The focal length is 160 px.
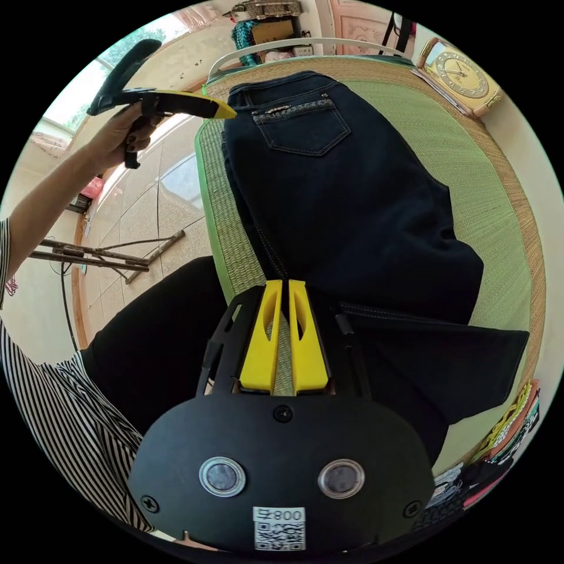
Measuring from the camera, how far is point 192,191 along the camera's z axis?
32.80 inches

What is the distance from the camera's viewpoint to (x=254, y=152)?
187mm

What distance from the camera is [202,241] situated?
0.816m

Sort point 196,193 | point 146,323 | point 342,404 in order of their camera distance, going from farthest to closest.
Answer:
point 196,193, point 146,323, point 342,404

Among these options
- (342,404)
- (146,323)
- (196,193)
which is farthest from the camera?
(196,193)

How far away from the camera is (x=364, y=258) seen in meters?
0.170

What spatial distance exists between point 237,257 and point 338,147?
0.679 ft

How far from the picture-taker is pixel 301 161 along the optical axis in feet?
0.603

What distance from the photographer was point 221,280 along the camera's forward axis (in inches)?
7.64

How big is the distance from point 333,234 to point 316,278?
55mm

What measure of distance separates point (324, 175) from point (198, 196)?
94.0 centimetres

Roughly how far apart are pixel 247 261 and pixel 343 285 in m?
0.115

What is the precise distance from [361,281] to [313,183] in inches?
5.24

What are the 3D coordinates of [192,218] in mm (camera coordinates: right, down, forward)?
(-539, -394, 828)

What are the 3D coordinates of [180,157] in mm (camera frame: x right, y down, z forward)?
(-800, -991, 878)

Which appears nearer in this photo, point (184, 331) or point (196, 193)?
point (184, 331)

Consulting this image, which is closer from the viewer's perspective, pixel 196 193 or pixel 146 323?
pixel 146 323

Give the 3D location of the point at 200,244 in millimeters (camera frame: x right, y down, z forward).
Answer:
(-461, -231, 817)

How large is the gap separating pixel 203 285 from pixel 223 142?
226 mm

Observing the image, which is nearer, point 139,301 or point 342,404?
point 342,404

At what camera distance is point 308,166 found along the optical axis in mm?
183

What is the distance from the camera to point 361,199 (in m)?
0.175

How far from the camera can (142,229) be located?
890 millimetres
